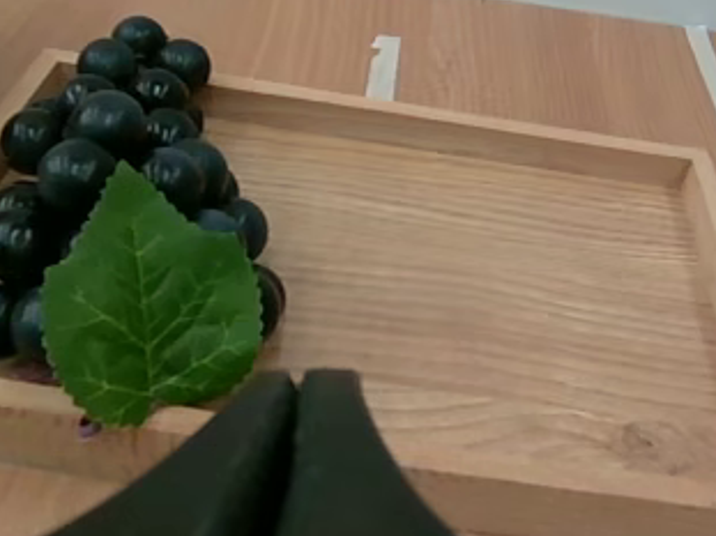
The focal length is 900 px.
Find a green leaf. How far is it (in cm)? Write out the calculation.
Pixel: (153, 307)
Edges: (87, 412), (208, 232)
Span in pixels = √((208 − 87)² + (412 − 232)²) = 217 px
Physical span ≈ 5.1 cm
Depth = focal length × physical span ÷ span in pixels = 900 × 5.1 ÷ 217 = 21.2 cm
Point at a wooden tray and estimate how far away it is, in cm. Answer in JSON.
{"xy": [535, 295], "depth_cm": 29.7}
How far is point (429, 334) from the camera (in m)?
0.277
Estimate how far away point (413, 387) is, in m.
0.260
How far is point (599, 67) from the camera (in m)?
0.441
